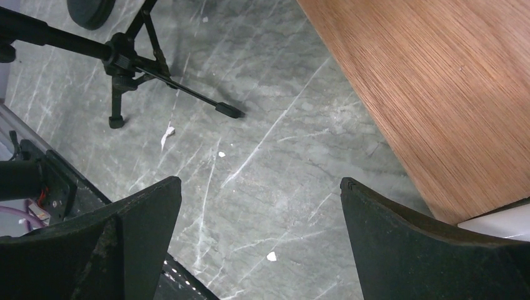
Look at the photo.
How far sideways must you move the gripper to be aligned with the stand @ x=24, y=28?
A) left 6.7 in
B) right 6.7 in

A

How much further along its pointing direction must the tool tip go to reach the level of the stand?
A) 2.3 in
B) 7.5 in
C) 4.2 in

C

